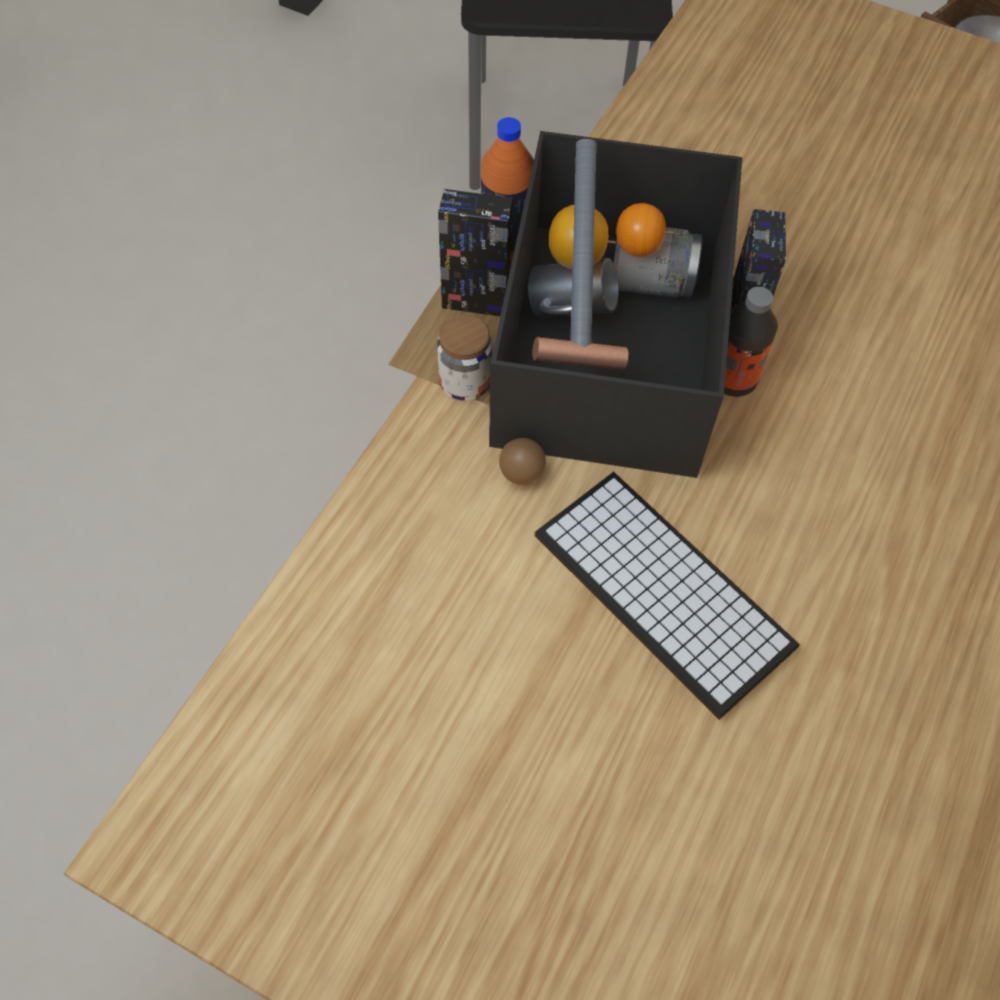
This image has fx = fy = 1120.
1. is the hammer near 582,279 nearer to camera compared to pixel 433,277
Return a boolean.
True
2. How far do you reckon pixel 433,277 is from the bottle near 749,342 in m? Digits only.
1.32
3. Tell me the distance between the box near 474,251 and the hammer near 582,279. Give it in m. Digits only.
0.16
